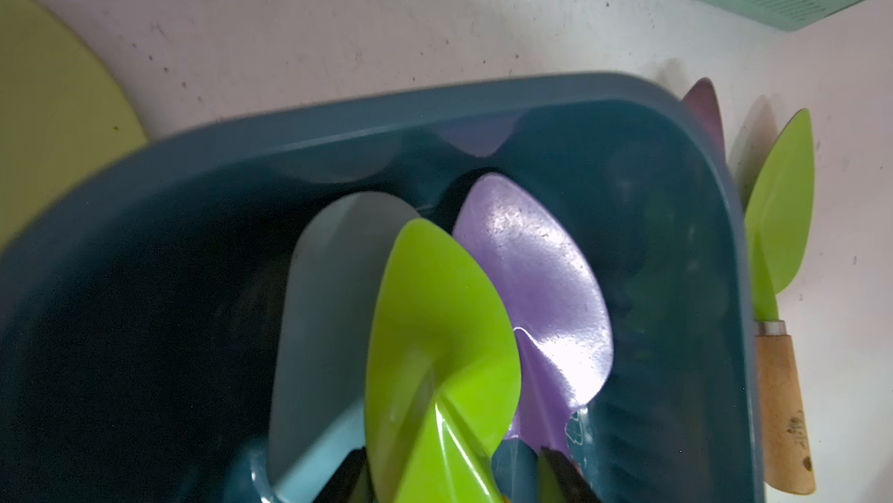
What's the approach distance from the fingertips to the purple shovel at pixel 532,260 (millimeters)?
61 mm
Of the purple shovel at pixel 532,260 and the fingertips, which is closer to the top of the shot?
The purple shovel at pixel 532,260
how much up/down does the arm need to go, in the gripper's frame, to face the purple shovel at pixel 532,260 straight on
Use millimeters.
31 mm up
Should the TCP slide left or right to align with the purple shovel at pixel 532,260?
Right
